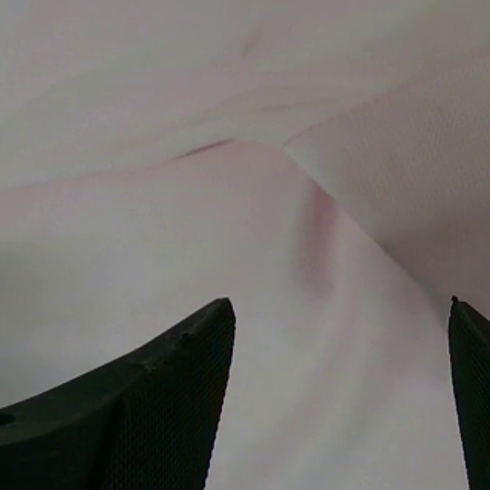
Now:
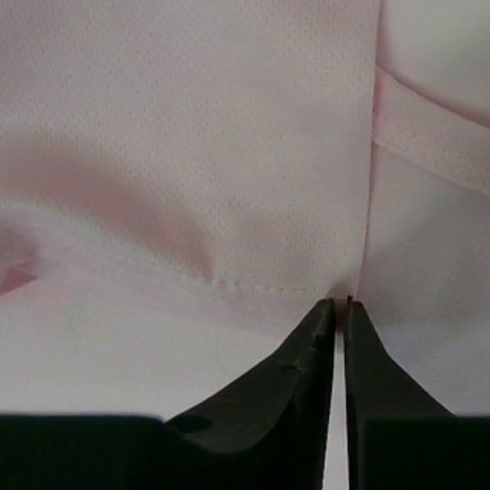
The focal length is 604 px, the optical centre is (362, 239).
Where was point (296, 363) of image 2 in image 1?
on the gripper
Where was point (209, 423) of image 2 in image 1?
on the gripper
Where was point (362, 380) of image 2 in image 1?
on the gripper
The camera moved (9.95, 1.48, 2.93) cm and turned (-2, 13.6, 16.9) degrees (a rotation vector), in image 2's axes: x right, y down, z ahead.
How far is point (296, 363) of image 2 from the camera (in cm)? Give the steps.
In image 1: it moves with the camera, so can't triangulate
Depth ≈ 10.3 cm
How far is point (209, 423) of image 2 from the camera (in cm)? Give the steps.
In image 1: it moves with the camera, so can't triangulate
Depth ≈ 7.6 cm
